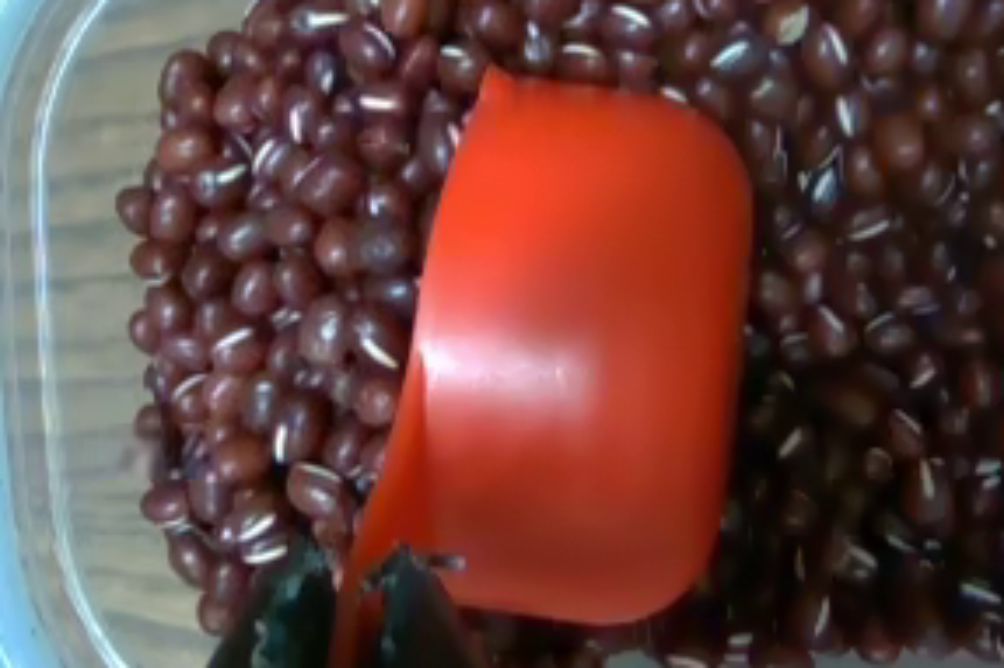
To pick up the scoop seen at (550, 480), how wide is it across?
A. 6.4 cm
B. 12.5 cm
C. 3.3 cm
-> C
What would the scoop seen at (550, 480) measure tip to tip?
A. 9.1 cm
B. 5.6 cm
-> B
